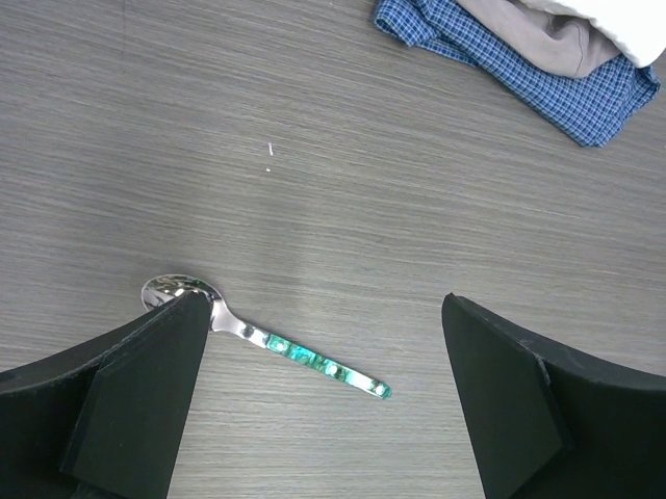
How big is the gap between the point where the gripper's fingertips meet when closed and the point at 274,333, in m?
0.190

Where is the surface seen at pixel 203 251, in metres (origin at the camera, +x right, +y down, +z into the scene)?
(-0.101, -0.001, 0.317)

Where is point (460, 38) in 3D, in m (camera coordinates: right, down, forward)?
(0.113, -0.190, 0.361)

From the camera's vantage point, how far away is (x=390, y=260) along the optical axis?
35.8 cm

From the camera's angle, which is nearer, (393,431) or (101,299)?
(101,299)

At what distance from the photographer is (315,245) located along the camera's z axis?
1.119 feet

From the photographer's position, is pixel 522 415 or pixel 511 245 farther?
pixel 511 245

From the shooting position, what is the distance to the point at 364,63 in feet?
1.192

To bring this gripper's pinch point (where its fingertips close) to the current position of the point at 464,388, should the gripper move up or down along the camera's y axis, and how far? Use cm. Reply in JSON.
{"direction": "down", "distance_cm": 2.4}

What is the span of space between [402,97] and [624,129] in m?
0.264

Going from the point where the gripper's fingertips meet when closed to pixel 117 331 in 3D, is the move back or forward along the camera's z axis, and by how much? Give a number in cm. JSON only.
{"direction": "back", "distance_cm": 4.7}

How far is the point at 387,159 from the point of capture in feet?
1.192

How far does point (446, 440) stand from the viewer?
36.1cm

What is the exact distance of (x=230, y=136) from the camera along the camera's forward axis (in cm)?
32.8

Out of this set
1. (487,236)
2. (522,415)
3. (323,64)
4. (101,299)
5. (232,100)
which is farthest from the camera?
(487,236)

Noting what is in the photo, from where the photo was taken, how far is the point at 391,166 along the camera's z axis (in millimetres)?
364

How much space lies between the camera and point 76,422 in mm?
72

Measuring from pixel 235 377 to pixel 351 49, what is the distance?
0.296m

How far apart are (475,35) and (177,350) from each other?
0.371 metres

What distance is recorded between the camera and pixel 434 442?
0.358 m

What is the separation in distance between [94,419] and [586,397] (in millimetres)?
89

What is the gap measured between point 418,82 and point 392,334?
9.09 inches

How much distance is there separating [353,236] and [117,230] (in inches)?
7.25

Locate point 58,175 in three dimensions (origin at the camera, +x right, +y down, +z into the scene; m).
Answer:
(-0.200, -0.056, 0.294)

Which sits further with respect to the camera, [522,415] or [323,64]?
[323,64]

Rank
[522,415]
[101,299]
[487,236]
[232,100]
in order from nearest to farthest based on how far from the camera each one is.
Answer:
[522,415]
[101,299]
[232,100]
[487,236]

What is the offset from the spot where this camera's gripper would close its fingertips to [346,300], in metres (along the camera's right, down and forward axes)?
(0.013, 0.023, 0.196)
